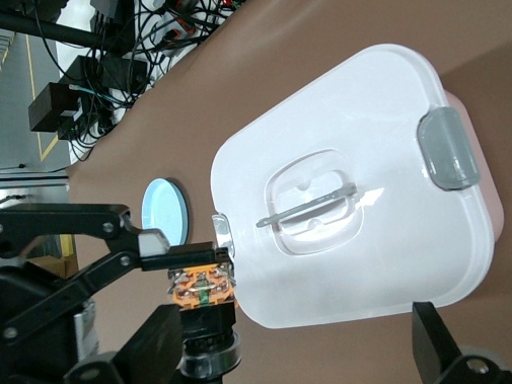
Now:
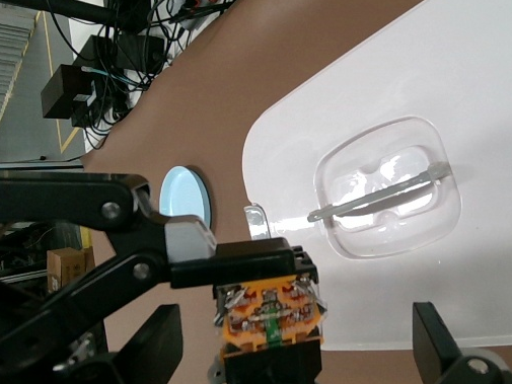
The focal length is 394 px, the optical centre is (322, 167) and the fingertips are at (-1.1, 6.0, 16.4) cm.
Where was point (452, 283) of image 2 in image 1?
[356, 271]
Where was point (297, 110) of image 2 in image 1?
[252, 140]
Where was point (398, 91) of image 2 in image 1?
[323, 129]
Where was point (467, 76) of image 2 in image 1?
[366, 122]
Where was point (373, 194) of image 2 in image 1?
[301, 206]
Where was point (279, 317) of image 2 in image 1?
[207, 289]
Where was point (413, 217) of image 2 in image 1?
[332, 223]
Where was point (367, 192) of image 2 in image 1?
[299, 204]
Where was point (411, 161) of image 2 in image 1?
[331, 182]
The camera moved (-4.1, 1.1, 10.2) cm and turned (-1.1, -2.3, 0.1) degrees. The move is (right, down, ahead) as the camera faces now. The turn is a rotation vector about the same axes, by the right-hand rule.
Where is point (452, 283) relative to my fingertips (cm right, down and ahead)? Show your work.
Match in image 1: (356, 271)
Lens distortion: small
With the camera's turn undone = (356, 271) rotated by (1.1, 2.3, -0.1) degrees = (372, 263)
Shift in x = 372 − 452 = -80 px
Pixels from centre = 372 − 322 = 50 px
Depth = (focal length × move right − pixels from centre × move ahead) / shift = (394 × (-4.1) − 50 × 10.2) / (-80) = (-1615.4 − 510) / (-80) = -2125.4 / (-80) = 26.6 cm
Right of the camera = (x − centre x) × depth / focal length = (452 − 322) × 26.6 / 394 = 8.8 cm
Down from the camera = (y − centre y) × depth / focal length = (283 − 167) × 26.6 / 394 = 7.8 cm
From the fingertips = (right, down, depth) − fingertips = (8.8, 7.8, 26.6) − (-1.1, 6.0, 16.4) = (9.9, 1.8, 10.2) cm
Between the fingers? no
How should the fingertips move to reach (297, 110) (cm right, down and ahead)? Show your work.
Match in image 1: (252, 140)
Lens distortion: small
With the camera's turn undone = (252, 140) rotated by (1.1, 2.3, -0.1) degrees = (268, 133)
Shift in x = 268 − 297 = -29 px
Pixels from centre = 268 − 322 = -54 px
Depth = (focal length × move right − pixels from centre × move ahead) / shift = (394 × (-4.1) − (-54) × 10.2) / (-29) = (-1615.4 − (-550.8)) / (-29) = -1064.6 / (-29) = 36.7 cm
Right of the camera = (x − centre x) × depth / focal length = (297 − 322) × 36.7 / 394 = -2.3 cm
Down from the camera = (y − centre y) × depth / focal length = (110 − 167) × 36.7 / 394 = -5.3 cm
From the fingertips = (right, down, depth) − fingertips = (-2.3, -5.3, 36.7) − (-1.1, 6.0, 16.4) = (-1.2, -11.3, 20.3) cm
Between the fingers? no
